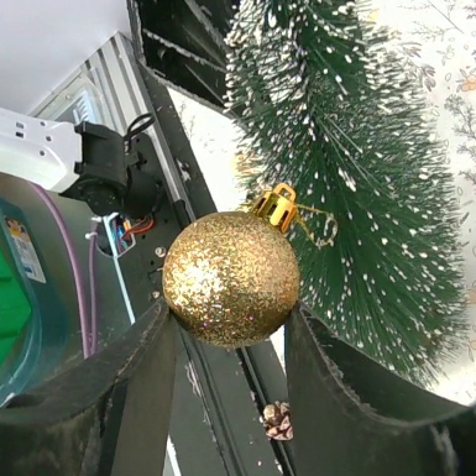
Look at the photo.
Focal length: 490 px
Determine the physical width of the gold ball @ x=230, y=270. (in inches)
1.4 in.

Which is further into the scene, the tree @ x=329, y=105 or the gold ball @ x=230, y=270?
The tree.

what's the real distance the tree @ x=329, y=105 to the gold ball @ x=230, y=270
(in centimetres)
8.2 cm.

